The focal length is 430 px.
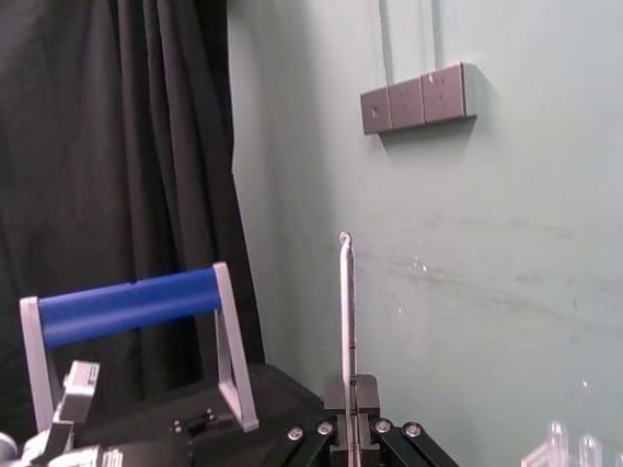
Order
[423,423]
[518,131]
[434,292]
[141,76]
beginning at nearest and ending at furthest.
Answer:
[518,131] < [434,292] < [423,423] < [141,76]

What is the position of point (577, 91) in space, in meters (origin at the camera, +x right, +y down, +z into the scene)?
(0.371, -0.199, 0.585)

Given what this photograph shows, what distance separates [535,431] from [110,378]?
1073 millimetres

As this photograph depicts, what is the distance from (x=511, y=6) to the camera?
0.64 meters

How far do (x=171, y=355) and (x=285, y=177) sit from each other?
605 mm

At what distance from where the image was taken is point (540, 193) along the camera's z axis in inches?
25.78

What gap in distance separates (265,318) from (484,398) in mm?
953

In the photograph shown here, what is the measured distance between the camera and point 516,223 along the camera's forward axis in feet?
2.29

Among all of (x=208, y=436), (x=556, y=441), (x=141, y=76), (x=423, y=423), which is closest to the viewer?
(x=556, y=441)

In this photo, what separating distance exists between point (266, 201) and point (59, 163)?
0.60 m

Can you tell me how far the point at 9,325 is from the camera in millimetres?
1221

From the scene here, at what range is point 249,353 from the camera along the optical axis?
1105 millimetres

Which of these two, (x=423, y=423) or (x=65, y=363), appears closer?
(x=423, y=423)

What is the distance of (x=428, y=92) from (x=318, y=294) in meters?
0.69

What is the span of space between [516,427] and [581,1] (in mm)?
690

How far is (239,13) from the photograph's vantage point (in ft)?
4.55

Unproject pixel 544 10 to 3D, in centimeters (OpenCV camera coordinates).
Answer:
(33.4, -32.1, 60.3)

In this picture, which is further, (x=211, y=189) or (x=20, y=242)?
(x=20, y=242)

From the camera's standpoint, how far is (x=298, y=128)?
3.970 ft

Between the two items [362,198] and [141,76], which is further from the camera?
[141,76]

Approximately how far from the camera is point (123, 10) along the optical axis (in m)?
1.11

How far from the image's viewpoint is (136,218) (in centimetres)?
115.8

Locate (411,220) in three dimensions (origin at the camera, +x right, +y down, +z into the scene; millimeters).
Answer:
(209, -28, 898)
